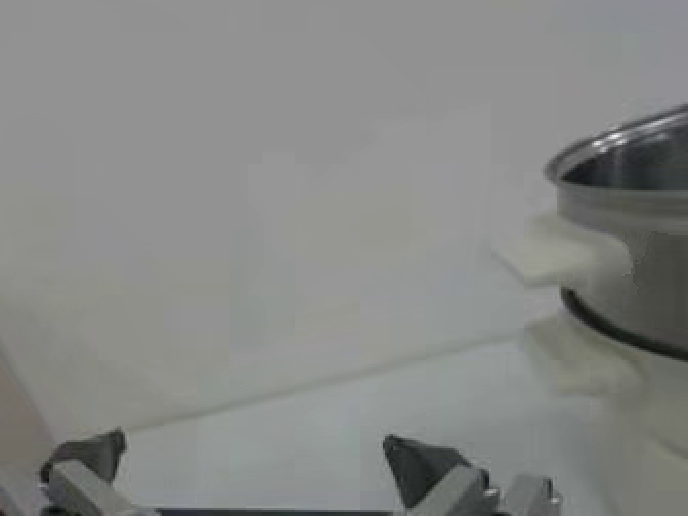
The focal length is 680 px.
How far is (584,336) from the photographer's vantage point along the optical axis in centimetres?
37.3

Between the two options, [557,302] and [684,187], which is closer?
[684,187]

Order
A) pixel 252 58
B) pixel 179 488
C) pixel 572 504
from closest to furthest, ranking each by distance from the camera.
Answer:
pixel 572 504 → pixel 179 488 → pixel 252 58

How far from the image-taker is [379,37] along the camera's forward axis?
642mm

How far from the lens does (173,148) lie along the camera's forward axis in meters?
0.640

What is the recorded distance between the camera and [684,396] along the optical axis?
0.323m

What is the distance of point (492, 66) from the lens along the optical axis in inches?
26.03

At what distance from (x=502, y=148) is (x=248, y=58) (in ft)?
0.840

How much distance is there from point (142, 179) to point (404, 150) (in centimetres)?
25.5

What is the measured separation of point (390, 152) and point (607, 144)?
0.798 ft

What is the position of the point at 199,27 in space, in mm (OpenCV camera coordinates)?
(-135, -214, 619)

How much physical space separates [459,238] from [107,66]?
1.245 ft

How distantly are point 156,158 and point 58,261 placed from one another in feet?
0.482

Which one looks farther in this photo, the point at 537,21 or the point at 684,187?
the point at 537,21

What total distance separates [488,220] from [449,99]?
4.85 inches

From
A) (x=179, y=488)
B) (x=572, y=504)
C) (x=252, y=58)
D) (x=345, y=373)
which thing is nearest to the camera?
(x=572, y=504)

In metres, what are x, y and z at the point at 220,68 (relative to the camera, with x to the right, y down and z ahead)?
(-0.118, -0.178, 0.630)

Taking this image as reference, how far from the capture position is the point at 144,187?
2.115ft

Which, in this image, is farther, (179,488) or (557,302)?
(557,302)

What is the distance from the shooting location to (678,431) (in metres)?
0.335

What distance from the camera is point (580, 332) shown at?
0.376 meters

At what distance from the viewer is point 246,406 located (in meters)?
0.697

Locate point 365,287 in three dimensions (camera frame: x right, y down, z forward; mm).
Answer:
(19, 30, 693)
